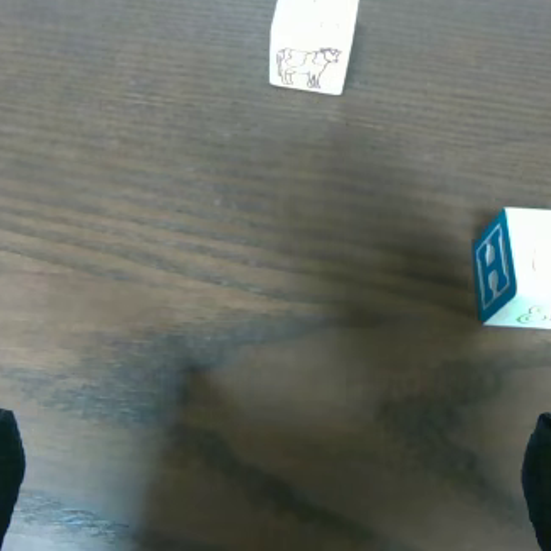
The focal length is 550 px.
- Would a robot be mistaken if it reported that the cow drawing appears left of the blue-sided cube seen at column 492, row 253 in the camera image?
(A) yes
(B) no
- (B)
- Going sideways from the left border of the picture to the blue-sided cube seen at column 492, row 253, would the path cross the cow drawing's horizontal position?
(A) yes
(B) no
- (A)
